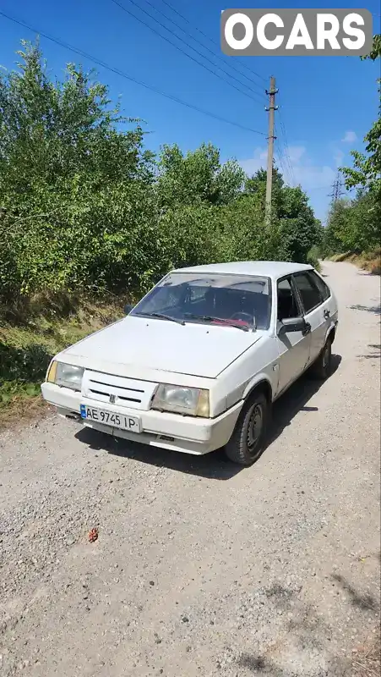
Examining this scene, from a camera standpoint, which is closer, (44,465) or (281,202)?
(44,465)

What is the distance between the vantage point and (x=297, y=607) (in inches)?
86.0

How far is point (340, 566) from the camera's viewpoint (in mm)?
2496

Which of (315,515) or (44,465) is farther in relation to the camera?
(44,465)

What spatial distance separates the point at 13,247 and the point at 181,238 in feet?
15.6

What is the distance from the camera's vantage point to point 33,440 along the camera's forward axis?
388cm

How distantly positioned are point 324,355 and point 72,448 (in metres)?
3.67

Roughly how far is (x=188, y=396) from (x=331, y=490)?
1416 millimetres

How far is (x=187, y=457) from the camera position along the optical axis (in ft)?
11.8

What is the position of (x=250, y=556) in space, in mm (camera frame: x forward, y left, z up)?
(2539, -372, -1349)

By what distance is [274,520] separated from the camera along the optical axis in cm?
288

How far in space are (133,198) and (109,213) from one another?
861 millimetres

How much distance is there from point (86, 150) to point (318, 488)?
10415 mm

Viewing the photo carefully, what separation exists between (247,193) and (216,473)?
28.8 m

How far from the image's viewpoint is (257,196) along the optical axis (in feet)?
78.8

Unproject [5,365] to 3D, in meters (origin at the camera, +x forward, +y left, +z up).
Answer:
(5.04, 2.28, -0.33)

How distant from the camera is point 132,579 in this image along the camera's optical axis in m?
2.33

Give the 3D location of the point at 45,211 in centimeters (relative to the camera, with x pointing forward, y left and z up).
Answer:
(701, 249, 216)

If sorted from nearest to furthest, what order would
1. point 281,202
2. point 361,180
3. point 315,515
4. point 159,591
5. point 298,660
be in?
1. point 298,660
2. point 159,591
3. point 315,515
4. point 361,180
5. point 281,202

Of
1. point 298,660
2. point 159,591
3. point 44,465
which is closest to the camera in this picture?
point 298,660

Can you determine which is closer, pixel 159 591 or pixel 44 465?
pixel 159 591

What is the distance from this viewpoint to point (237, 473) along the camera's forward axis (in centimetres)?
341

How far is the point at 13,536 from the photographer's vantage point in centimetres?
263
